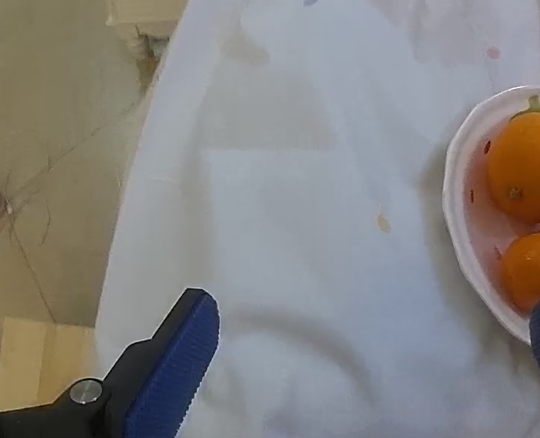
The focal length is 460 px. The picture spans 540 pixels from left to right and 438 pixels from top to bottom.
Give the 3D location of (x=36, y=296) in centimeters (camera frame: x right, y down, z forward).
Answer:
(-46.1, 15.5, 80.8)

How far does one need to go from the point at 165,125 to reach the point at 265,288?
141 millimetres

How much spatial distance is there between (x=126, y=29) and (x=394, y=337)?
0.936m

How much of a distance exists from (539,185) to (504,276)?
0.171 feet

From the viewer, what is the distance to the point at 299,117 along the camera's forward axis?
26.5 centimetres

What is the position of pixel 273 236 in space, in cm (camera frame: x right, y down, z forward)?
(0.2, 0.9, 23.9)

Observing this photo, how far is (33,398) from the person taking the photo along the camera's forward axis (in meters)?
0.576

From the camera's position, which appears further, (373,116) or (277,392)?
(373,116)

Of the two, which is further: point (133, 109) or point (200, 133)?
point (133, 109)

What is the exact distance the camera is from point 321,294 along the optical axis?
22.0cm

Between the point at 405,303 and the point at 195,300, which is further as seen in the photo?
the point at 405,303

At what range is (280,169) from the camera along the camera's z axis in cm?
25.6

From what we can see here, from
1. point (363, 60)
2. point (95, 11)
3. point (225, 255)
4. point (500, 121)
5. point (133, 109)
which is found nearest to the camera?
point (225, 255)

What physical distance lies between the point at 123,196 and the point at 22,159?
807mm

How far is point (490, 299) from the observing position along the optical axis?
20.7 cm

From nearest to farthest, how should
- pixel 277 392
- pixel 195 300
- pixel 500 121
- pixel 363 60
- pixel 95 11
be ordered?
pixel 195 300, pixel 277 392, pixel 500 121, pixel 363 60, pixel 95 11

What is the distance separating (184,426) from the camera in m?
0.214

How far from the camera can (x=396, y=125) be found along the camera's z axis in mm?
270

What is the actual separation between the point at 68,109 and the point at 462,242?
3.232 ft

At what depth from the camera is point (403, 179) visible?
0.253 metres

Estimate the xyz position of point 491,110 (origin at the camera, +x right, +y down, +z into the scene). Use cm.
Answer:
(13.9, -6.8, 26.1)

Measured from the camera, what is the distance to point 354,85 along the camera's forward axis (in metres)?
0.278

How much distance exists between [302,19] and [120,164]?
682mm
